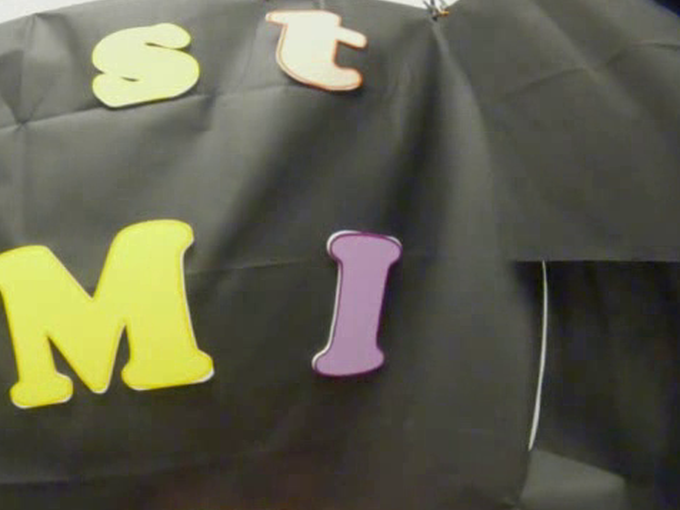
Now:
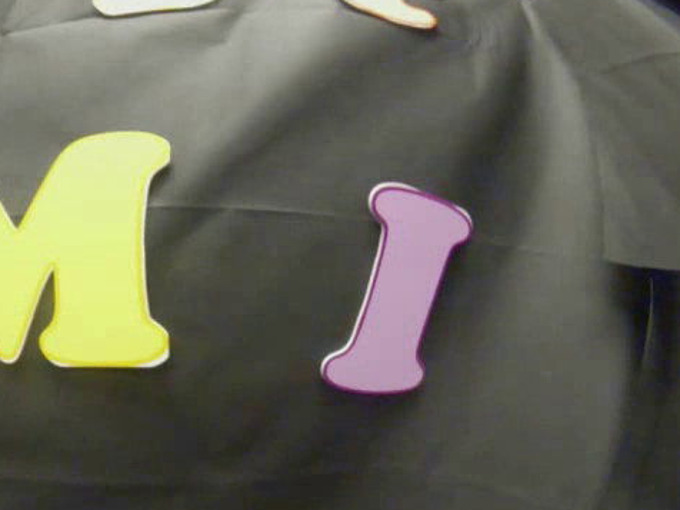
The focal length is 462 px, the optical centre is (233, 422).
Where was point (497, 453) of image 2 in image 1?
[448, 406]
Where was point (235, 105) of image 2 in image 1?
[226, 188]
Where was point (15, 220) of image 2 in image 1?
[89, 292]
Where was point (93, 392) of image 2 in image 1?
[161, 405]
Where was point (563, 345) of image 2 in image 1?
[482, 324]
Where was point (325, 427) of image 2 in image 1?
[323, 404]
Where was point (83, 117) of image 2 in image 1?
[117, 204]
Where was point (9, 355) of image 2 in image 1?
[99, 387]
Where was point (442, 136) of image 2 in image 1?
[375, 180]
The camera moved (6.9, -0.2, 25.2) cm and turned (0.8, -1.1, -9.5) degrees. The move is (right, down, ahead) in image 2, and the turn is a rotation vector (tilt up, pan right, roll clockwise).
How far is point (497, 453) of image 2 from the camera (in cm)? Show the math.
Match in image 1: (448, 406)
Lens distortion: too large to triangulate
Depth ≈ 51.3 cm
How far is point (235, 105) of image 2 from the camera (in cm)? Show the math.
Match in image 1: (226, 188)
Lens distortion: too large to triangulate
Depth ≈ 39.8 cm
